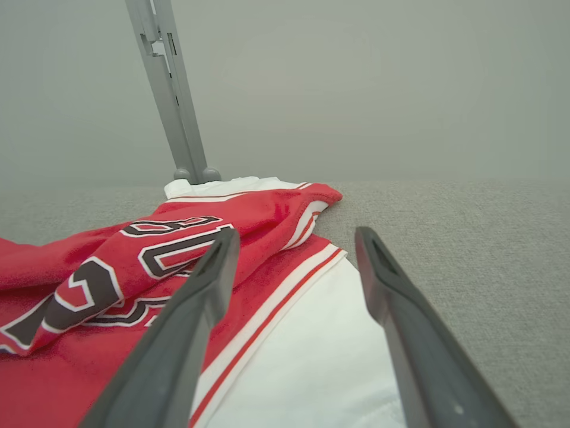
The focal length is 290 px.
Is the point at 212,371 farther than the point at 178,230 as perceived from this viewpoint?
No

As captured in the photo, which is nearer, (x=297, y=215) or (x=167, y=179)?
(x=297, y=215)

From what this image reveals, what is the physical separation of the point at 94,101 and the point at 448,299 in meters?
0.686

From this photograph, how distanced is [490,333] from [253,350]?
14.4cm

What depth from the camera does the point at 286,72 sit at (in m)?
0.529

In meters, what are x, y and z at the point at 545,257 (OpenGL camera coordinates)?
(0.207, -0.034, -0.228)

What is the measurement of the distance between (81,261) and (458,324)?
9.71 inches

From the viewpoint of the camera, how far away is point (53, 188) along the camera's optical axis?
720 mm

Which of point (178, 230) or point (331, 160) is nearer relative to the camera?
point (178, 230)

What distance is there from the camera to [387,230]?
258mm

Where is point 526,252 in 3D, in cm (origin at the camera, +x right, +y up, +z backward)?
(19.5, -3.1, -23.2)

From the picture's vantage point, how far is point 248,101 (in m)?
0.566

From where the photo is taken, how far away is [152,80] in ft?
1.799

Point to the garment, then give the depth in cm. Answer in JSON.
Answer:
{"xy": [274, 333], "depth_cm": 17.6}

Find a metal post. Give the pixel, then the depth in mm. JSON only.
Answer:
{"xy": [167, 90], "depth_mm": 559}

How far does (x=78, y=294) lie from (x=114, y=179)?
61.3cm

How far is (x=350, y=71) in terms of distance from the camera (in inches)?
20.60

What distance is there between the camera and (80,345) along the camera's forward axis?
16.3 cm

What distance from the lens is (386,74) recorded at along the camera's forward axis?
52.3 centimetres
